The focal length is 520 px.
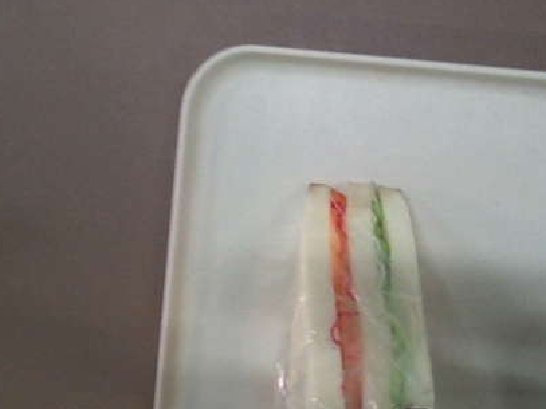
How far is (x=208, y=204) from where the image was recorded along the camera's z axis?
0.268m

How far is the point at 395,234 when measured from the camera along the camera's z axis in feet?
0.739

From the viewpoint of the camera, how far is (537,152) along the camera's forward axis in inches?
9.22

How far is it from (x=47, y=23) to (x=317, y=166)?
165 millimetres

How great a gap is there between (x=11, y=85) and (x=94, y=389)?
0.176m

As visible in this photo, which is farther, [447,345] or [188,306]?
[188,306]

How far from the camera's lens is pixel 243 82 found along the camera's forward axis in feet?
0.855

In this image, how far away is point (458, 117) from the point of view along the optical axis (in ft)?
0.789

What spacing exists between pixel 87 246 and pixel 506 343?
22.2cm

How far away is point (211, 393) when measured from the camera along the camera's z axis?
0.904ft

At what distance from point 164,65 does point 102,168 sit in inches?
2.53

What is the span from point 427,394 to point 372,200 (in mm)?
89

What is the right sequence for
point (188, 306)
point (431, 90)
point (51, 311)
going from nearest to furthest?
1. point (431, 90)
2. point (188, 306)
3. point (51, 311)

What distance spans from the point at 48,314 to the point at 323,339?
0.183 meters

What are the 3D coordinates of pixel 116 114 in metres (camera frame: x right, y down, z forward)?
(-0.083, -0.047, 0.280)

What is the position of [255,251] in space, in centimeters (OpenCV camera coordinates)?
(-0.9, 2.4, 26.5)

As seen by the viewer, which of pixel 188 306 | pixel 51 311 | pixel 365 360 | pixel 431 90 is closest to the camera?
pixel 365 360

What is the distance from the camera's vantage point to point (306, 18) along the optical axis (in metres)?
0.255

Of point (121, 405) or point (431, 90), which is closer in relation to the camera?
point (431, 90)

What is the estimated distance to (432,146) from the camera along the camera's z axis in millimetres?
244

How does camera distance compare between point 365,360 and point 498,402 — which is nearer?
point 365,360

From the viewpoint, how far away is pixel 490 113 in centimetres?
23.7

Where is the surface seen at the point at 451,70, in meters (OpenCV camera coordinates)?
(0.080, -0.060, 0.233)
